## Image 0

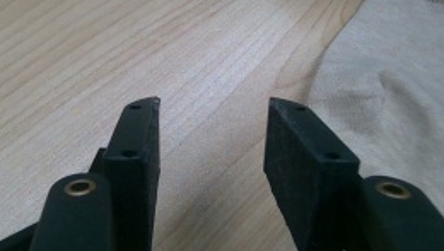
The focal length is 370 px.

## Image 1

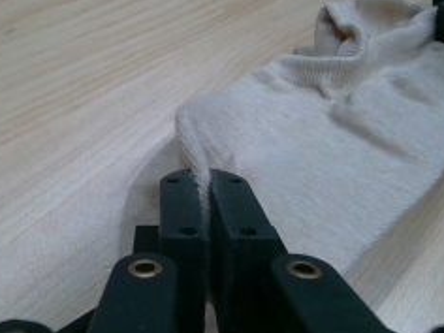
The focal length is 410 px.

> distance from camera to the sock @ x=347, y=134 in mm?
160 mm from the camera.
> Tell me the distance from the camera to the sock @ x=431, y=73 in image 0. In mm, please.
Looks like 159 mm.
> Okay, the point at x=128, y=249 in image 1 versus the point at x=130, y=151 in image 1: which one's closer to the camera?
The closer one is the point at x=128, y=249 in image 1.
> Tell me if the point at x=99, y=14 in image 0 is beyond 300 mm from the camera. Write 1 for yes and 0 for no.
0
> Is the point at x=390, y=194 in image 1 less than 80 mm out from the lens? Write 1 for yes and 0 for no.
0
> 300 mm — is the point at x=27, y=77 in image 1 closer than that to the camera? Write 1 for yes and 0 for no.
1
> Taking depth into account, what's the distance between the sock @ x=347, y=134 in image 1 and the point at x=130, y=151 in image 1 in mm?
Around 84 mm, point to point.
